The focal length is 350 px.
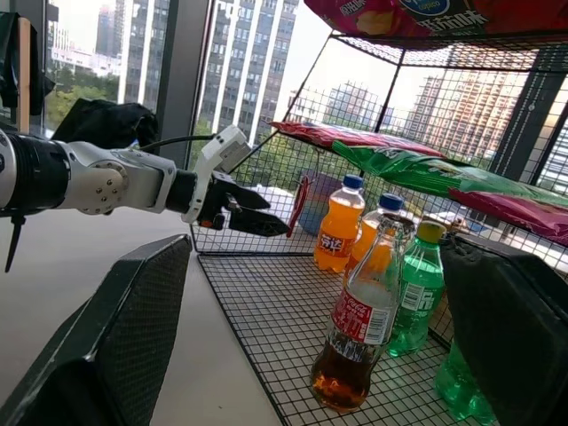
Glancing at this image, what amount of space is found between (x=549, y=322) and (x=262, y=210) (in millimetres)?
368

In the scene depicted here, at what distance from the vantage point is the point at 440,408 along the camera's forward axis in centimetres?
33.6

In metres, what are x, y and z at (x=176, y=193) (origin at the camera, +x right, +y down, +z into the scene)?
(-0.115, -0.021, 0.385)

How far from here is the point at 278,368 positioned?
337mm

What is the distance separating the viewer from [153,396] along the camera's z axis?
2.90 inches

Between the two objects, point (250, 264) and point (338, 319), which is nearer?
point (338, 319)

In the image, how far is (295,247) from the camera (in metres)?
0.606

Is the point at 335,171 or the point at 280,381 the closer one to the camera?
the point at 280,381

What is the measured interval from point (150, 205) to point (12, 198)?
0.131 m

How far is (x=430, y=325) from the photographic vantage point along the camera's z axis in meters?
0.461

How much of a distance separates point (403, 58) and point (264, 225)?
41.1 centimetres

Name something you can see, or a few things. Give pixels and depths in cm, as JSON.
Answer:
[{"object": "bottle", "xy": [361, 324], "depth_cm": 29.1}]

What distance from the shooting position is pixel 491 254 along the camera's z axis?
0.077 metres

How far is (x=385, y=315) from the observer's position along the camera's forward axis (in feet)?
0.961

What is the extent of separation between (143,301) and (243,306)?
0.354 meters

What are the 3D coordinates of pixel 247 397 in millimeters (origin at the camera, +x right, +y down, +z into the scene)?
(-29, 159, 301)

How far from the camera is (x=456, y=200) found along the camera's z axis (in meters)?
0.221

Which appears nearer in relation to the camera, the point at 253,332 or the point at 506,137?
the point at 253,332
